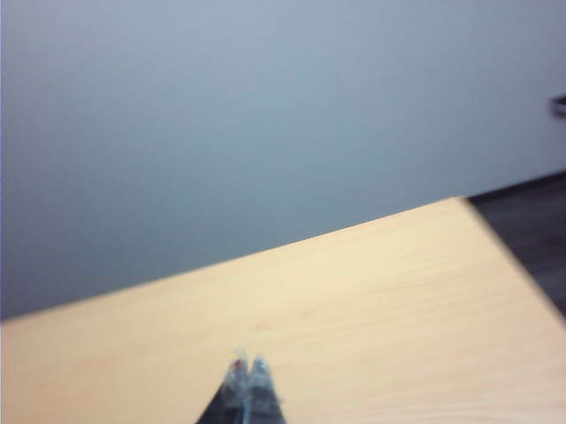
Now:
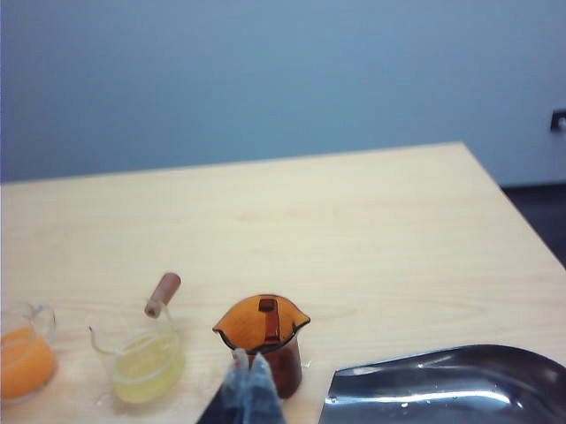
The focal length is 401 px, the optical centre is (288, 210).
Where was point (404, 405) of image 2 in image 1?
out of view
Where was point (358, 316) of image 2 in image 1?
out of view
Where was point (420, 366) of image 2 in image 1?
out of view
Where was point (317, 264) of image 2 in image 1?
[332, 384]
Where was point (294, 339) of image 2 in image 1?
out of view
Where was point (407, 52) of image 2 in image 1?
[394, 79]
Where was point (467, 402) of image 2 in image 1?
out of view
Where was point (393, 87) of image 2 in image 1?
[388, 114]
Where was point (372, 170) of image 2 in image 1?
[373, 248]
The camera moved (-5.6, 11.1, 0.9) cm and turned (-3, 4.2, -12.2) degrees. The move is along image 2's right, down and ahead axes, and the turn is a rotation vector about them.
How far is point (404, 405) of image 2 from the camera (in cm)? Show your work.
Same point in image 1: out of view, so can't triangulate
Depth by eye ≈ 28.0 cm
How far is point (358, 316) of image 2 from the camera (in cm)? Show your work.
Same point in image 1: out of view, so can't triangulate
Depth by eye ≈ 37.1 cm
